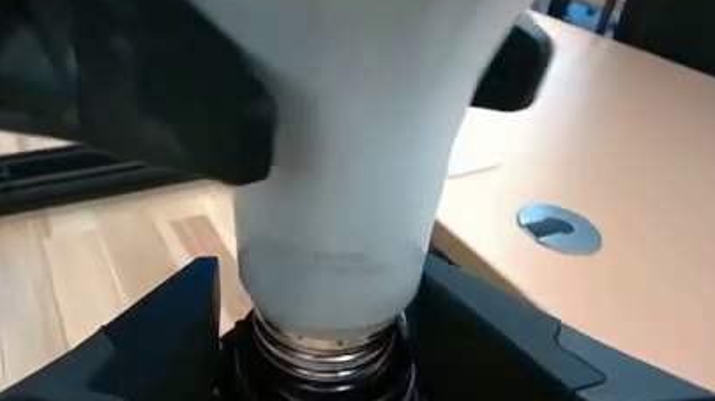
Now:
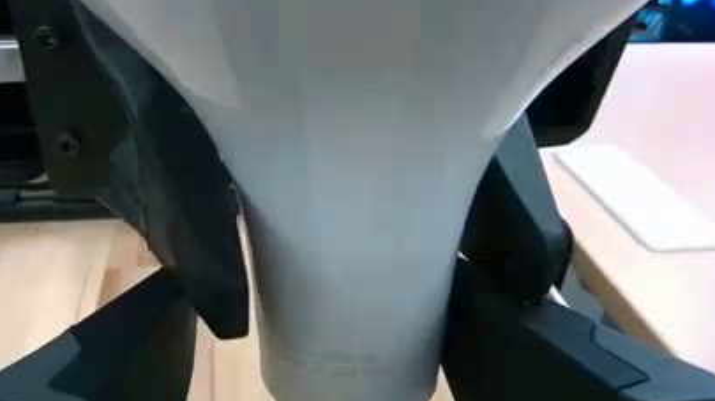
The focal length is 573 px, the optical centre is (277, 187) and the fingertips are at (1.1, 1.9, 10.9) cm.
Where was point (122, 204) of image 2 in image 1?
[22, 113]
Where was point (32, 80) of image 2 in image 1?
out of view
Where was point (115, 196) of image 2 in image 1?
[6, 110]
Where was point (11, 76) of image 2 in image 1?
out of view
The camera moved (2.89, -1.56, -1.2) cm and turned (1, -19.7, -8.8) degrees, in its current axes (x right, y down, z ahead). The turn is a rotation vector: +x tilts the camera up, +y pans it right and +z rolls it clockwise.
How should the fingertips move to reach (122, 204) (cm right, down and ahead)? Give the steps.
In image 1: (22, 113)
Lens distortion: small
Corrected for the turn = (22, 113) rotated by (-1, 19.7, 8.8) degrees = (246, 108)
Disparity in x = 246 - 122 = 124 px
Pixels from centre = 246 - 277 = -31 px
Depth = (focal length * move right - pixels from centre * move ahead) / disparity = (573 * 2.89 - (-31) * (-1.2)) / 124 = (1655.97 - 37.2) / 124 = 1618.77 / 124 = 13.1 cm
Right of the camera = (x - centre x) * depth / focal length = (122 - 277) * 13.1 / 573 = -3.5 cm
Down from the camera = (y - centre y) * depth / focal length = (204 - 187) * 13.1 / 573 = 0.4 cm
Offset = (right, down, depth) - fingertips = (-3.5, 0.4, 13.1) - (1.1, 1.9, 10.9) = (-4.6, -1.5, 2.2) cm
Would the fingertips close on that exact spot? no
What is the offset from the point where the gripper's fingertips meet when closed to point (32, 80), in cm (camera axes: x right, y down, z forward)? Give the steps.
In image 1: out of view, so can't triangulate
Depth ~ 12.3 cm
Right of the camera = (x - centre x) * depth / focal length = (32 - 277) * 12.3 / 573 = -5.3 cm
Down from the camera = (y - centre y) * depth / focal length = (80 - 187) * 12.3 / 573 = -2.3 cm
Offset = (right, down, depth) - fingertips = (-5.3, -2.3, 12.3) - (1.1, 1.9, 10.9) = (-6.4, -4.2, 1.4) cm
Would the fingertips close on that exact spot? no
